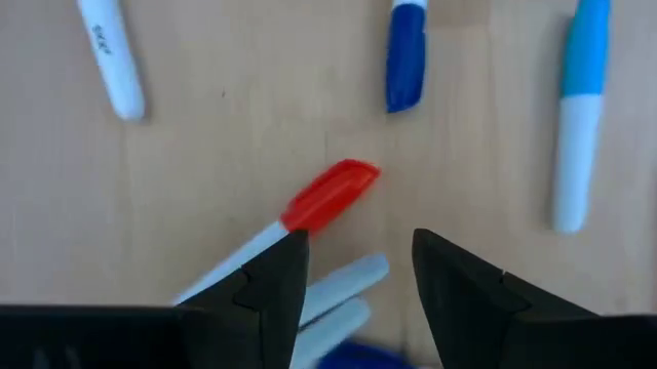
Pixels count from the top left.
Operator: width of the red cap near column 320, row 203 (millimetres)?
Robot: 15 mm
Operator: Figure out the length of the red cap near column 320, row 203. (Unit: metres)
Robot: 0.036 m
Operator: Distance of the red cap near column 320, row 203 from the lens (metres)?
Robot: 0.114 m
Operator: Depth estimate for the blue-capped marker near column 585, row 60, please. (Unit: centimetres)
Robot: 12.2 cm
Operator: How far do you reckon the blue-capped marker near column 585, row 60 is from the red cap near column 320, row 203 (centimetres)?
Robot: 11.1 cm
